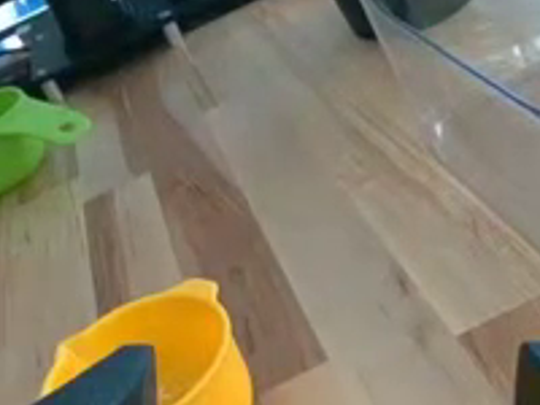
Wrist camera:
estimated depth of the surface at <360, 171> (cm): 43.8
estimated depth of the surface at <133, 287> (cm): 42.4
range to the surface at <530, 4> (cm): 52.7
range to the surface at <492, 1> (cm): 54.8
